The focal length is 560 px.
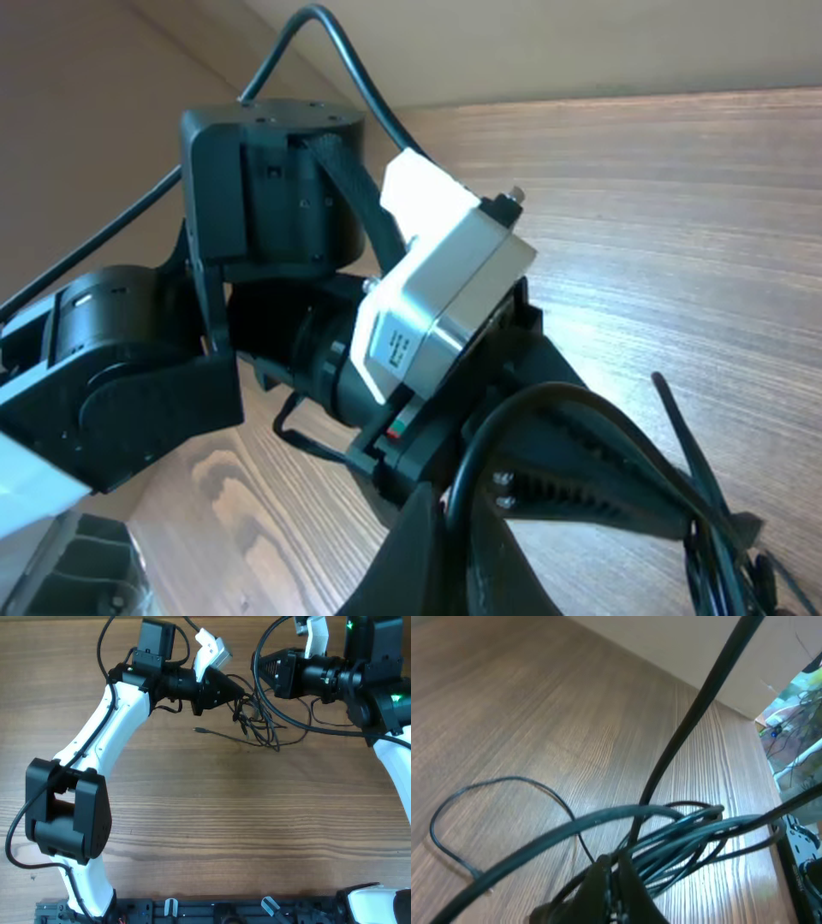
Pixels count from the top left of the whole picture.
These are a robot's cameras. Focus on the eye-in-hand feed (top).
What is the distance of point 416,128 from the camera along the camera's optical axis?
833 mm

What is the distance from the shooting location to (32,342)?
215mm

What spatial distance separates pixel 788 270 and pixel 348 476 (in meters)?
0.47

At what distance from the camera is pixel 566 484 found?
17.7 cm

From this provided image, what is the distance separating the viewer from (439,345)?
0.15 meters

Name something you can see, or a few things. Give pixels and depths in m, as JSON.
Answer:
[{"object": "small dark label", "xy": [395, 348], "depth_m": 0.156}]

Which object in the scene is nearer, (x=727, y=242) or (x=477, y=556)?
(x=477, y=556)

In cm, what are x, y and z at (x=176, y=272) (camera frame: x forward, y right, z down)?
(24.9, -10.2, -1.5)

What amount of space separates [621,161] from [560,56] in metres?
0.14

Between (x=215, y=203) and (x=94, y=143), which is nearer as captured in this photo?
(x=215, y=203)

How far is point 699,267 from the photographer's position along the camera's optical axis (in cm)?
43.5

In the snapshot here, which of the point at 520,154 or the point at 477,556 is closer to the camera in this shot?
the point at 477,556

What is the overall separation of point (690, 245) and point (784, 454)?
0.18 m

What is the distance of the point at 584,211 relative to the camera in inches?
21.39

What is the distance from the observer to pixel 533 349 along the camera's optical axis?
19.4 centimetres

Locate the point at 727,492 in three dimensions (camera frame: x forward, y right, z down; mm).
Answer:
(357, 213, 124)

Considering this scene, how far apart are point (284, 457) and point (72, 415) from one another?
524 millimetres

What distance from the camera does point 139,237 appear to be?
0.82 m
